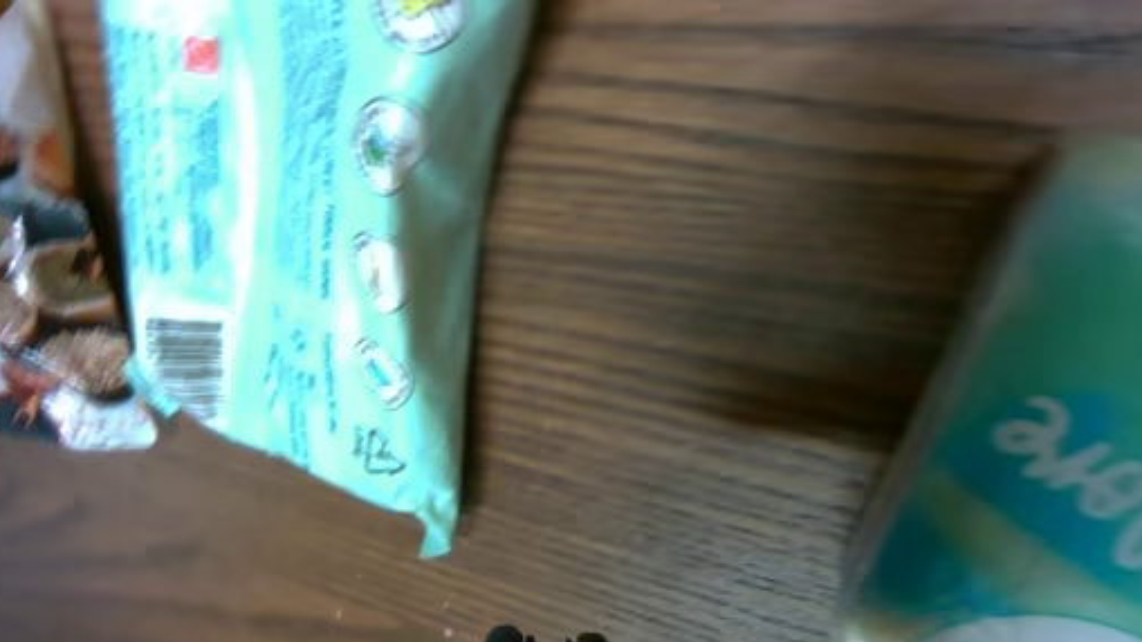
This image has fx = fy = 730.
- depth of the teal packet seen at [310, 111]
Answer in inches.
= 4.1
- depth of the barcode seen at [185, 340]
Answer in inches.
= 5.4
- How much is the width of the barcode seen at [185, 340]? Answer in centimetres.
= 1.3
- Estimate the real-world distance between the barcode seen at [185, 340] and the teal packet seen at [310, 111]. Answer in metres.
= 0.057
